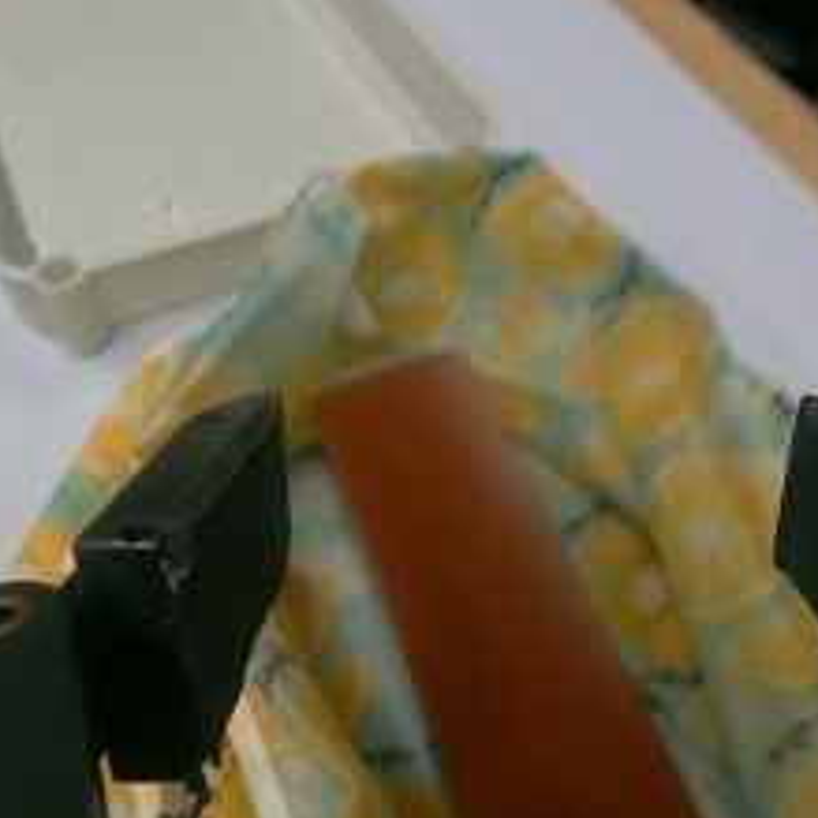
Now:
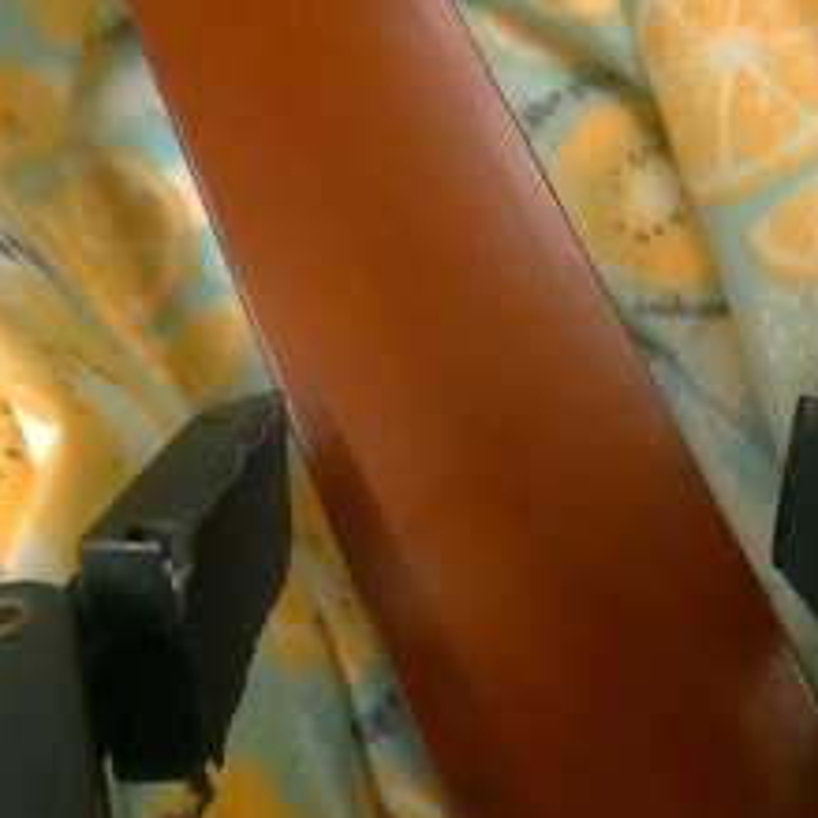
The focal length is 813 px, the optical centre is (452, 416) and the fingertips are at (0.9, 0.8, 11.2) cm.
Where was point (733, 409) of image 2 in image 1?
[714, 753]
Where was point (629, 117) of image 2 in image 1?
[633, 538]
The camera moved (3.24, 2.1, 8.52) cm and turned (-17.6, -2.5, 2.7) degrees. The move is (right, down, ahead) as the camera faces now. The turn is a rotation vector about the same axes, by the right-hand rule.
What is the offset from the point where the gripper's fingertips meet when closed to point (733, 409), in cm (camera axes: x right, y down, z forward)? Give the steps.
Same point in image 1: (714, 753)
Lens distortion: too large to triangulate
Depth by eye: about 16.7 cm
Right of the camera = (x - centre x) * depth / focal length = (733 - 452) * 16.7 / 813 = 5.8 cm
Down from the camera = (y - centre y) * depth / focal length = (409 - 416) * 16.7 / 813 = -0.1 cm
Offset = (right, down, depth) - fingertips = (5.8, -0.1, 16.7) - (0.9, 0.8, 11.2) = (4.9, -0.9, 5.5) cm
Between the fingers? no
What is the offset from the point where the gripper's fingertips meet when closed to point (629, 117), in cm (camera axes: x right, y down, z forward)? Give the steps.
Same point in image 1: (633, 538)
Lens distortion: small
Without the rotation = (633, 538) rotated by (17.6, 2.5, -2.7) degrees = (671, 277)
Disparity in y = 277 - 117 = 160 px
Pixels from centre = 277 - 416 = -139 px
Depth = (focal length * move down - pixels from centre * move ahead) / disparity = (813 * 2.1 - (-139) * 8.52) / 160 = (1707.3 - (-1184.28)) / 160 = 2891.58 / 160 = 18.1 cm
Right of the camera = (x - centre x) * depth / focal length = (629 - 452) * 18.1 / 813 = 3.9 cm
Down from the camera = (y - centre y) * depth / focal length = (117 - 416) * 18.1 / 813 = -6.7 cm
Offset = (right, down, depth) - fingertips = (3.9, -6.7, 18.1) - (0.9, 0.8, 11.2) = (3.0, -7.5, 6.9) cm
Between the fingers? no
